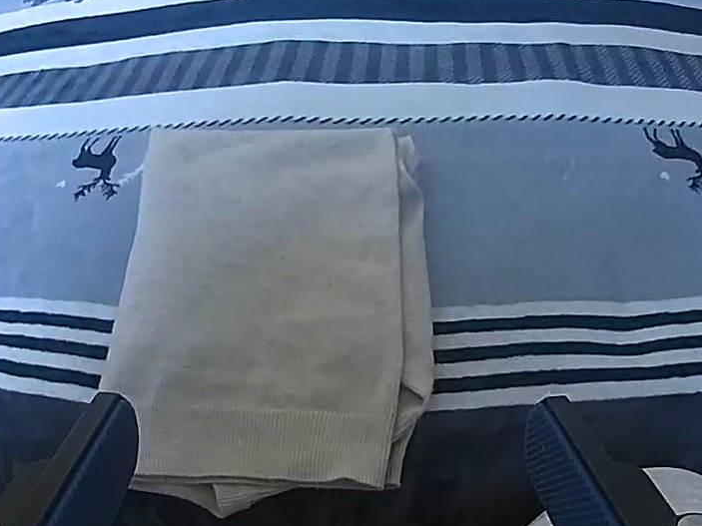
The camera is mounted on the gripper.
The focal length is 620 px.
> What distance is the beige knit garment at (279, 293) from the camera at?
44.3 centimetres
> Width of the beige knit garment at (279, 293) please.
23.3 centimetres
